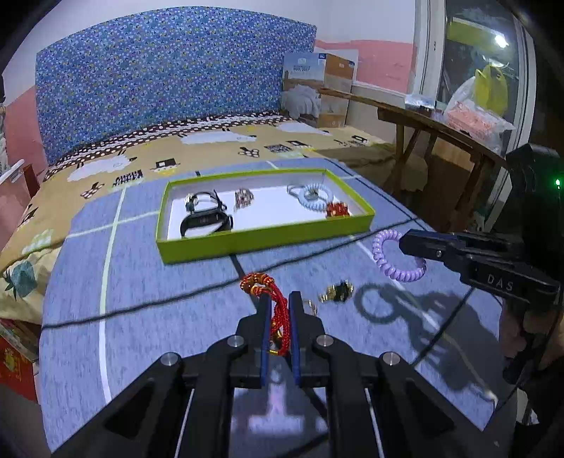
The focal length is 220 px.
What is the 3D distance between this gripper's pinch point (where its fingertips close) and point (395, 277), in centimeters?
9.1

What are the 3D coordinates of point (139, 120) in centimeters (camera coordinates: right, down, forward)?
(-83.0, -72.7, 94.6)

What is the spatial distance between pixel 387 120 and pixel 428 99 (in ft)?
1.419

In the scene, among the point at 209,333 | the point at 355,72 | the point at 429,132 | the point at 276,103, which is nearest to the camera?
the point at 209,333

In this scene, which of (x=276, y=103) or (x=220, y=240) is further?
(x=276, y=103)

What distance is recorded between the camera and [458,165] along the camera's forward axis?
86.7 cm

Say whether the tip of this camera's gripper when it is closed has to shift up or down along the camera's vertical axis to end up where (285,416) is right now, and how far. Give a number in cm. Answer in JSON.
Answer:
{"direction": "down", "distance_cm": 8.8}

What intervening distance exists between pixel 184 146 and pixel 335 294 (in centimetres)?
85.4

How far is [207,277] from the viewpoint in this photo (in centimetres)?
21.2

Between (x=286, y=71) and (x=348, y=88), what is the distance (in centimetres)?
43.9

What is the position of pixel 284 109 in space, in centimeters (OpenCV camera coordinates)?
(3.9, -96.5, 136.9)

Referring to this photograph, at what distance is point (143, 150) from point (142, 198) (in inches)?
25.08

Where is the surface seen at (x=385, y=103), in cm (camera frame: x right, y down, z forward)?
(26.9, -35.3, 41.9)

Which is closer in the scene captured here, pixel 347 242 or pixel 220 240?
pixel 220 240

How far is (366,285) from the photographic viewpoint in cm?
22.1

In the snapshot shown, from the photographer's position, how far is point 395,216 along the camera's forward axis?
33.9 centimetres

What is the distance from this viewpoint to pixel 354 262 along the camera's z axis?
247 millimetres

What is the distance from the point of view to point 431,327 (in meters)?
0.178

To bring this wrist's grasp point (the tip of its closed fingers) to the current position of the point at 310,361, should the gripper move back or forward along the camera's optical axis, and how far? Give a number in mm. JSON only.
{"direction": "back", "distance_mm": 63}

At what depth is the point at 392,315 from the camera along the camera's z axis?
0.192 meters

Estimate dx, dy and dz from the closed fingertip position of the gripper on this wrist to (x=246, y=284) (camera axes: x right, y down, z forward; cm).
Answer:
(-2.1, -0.6, 1.3)

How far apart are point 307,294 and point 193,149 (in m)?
0.758

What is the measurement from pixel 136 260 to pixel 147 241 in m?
0.034

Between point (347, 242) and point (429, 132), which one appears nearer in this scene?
point (347, 242)

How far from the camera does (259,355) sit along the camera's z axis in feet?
0.233

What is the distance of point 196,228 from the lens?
26.6cm

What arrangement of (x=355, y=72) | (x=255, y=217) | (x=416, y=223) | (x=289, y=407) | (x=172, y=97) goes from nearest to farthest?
1. (x=289, y=407)
2. (x=255, y=217)
3. (x=416, y=223)
4. (x=172, y=97)
5. (x=355, y=72)
